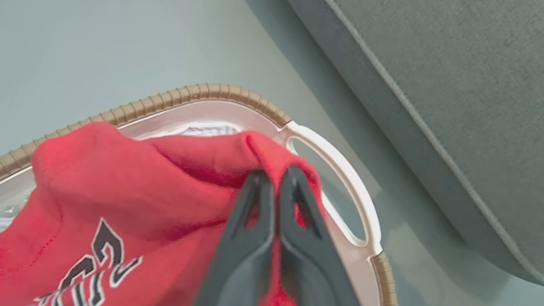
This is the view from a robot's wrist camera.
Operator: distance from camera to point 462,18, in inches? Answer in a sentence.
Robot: From the lens, point 462,18 is about 13.0 in away.
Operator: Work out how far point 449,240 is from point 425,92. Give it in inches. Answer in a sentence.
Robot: Point 449,240 and point 425,92 are 9.3 in apart.
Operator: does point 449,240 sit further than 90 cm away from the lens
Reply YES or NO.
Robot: NO
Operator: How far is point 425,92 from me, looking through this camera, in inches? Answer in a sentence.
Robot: Point 425,92 lies at roughly 15.3 in from the camera.
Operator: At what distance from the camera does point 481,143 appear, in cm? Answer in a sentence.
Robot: Seen from the camera, point 481,143 lies at a depth of 36.9 cm.
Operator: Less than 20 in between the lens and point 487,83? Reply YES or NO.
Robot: YES
